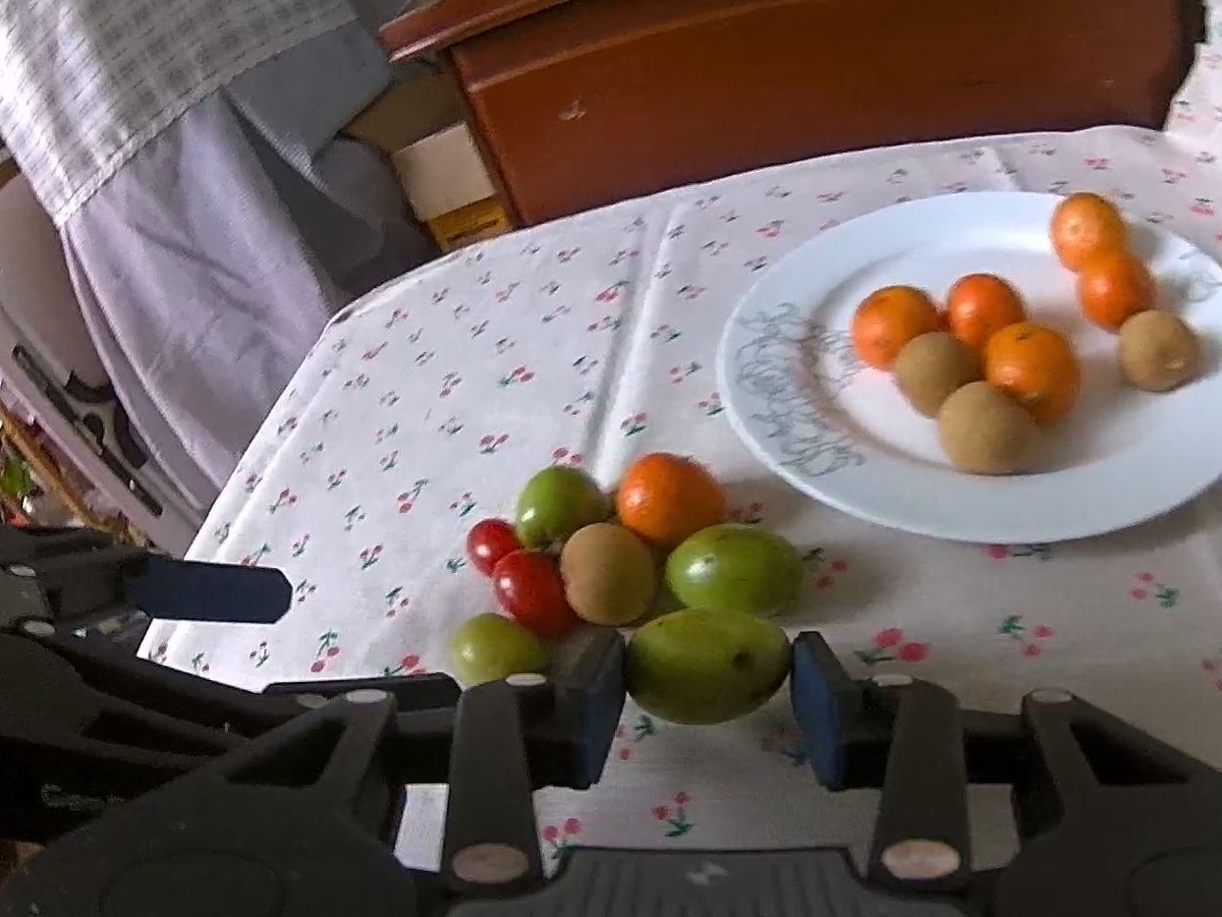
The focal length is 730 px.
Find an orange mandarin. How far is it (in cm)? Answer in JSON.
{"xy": [668, 496], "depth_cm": 21.5}
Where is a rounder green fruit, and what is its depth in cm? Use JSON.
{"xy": [563, 506], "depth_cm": 22.6}
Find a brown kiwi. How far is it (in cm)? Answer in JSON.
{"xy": [609, 573], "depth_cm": 20.6}
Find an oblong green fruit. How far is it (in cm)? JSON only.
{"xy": [705, 666], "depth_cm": 13.4}
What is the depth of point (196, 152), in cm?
46.1
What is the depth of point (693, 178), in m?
0.423
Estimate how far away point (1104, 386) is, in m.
0.221
